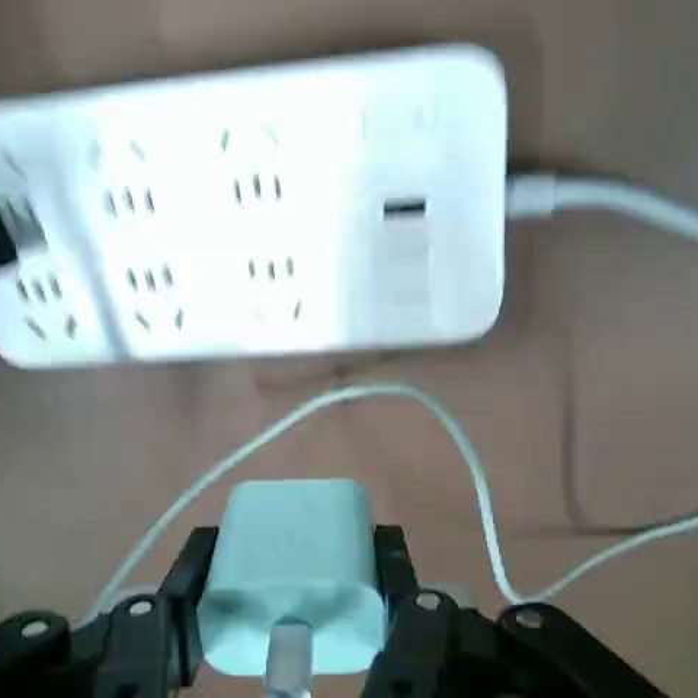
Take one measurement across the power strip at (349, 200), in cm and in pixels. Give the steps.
True size ~ 8.9 cm
Edge pixels: (333, 60), (367, 350)
Apparent size = sqrt((367 - 333)**2 + (350 - 60)**2) = 292 px
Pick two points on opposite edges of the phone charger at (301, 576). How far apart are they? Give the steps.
True size ~ 3.7 cm
Edge pixels: (209, 578), (376, 575)
Apparent size = sqrt((376 - 209)**2 + (578 - 575)**2) = 167 px
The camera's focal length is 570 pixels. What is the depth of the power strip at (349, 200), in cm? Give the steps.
Distance = focal length * true size / apparent size = 570 * 8.9 / 292 = 17.4 cm
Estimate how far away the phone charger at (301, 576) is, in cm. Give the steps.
Distance = focal length * true size / apparent size = 570 * 3.7 / 167 = 12.6 cm
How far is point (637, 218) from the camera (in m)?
0.193
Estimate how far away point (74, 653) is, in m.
0.102
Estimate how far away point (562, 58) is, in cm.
17.2
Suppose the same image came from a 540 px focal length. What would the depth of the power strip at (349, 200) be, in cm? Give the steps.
Distance = focal length * true size / apparent size = 540 * 8.9 / 292 = 16.5 cm
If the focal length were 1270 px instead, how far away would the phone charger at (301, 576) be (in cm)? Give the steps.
Distance = focal length * true size / apparent size = 1270 * 3.7 / 167 = 28.1 cm
